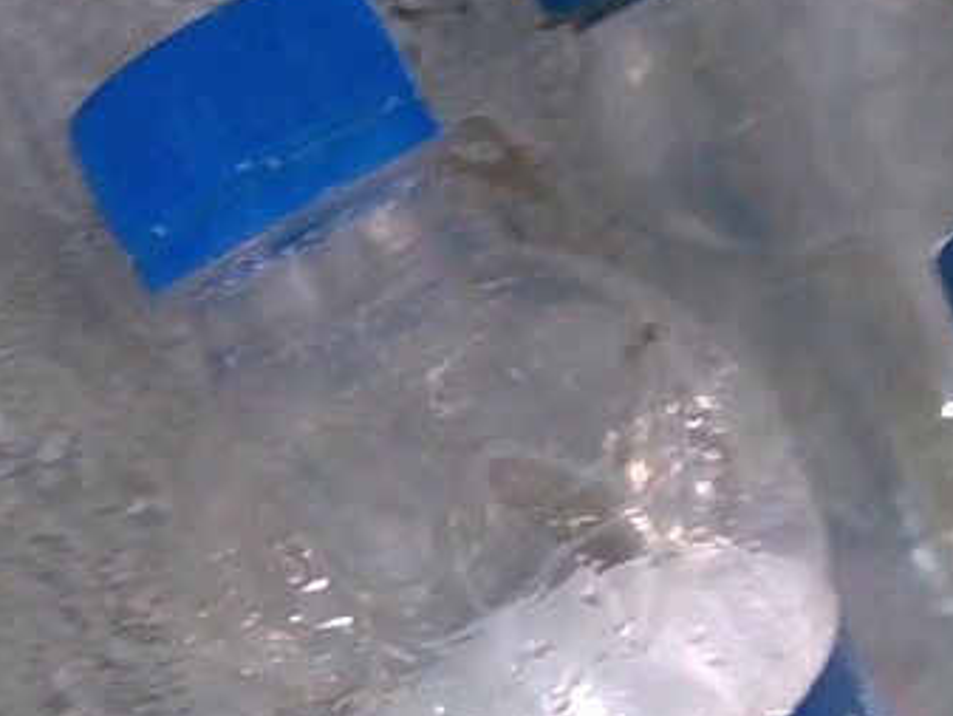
Prompt: Listing the blue-capped bottle @ (513, 635) and the blue cap @ (281, 97) by position from left to right, someone accidentally reversed the order. Which ended up last, the blue cap @ (281, 97) or the blue-capped bottle @ (513, 635)?
Response: the blue cap

Prompt: If your gaze crosses the photo side to side and lands on the blue cap @ (281, 97) later than the blue-capped bottle @ (513, 635), which edge is it heading toward, left or right?
Response: left

